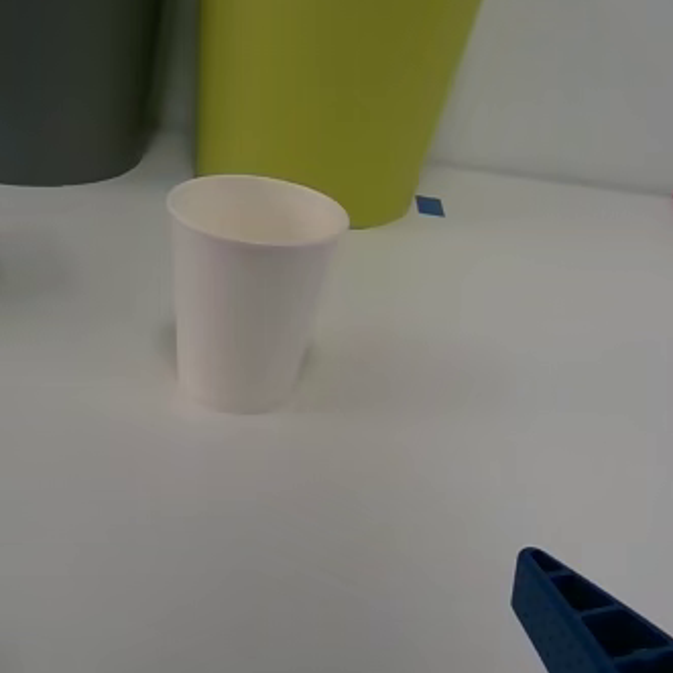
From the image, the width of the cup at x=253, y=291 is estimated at 5.8 centimetres.
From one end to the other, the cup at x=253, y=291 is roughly 9.9 centimetres.
